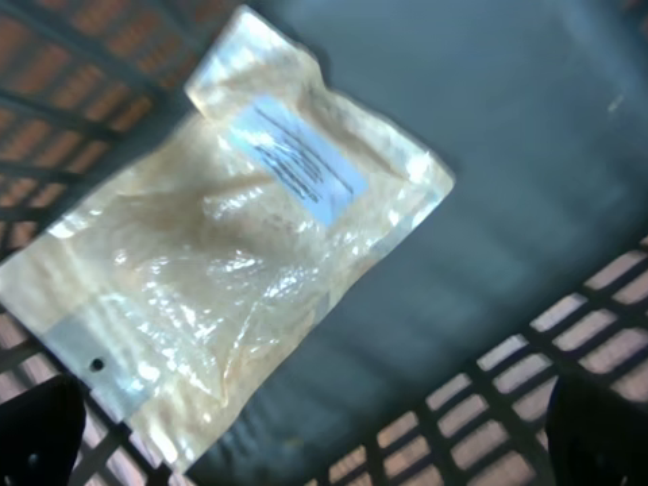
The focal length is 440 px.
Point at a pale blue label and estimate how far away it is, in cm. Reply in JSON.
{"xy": [272, 134], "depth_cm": 23.5}
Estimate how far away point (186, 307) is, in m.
0.245
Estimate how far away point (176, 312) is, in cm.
24.6
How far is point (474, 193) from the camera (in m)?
0.255
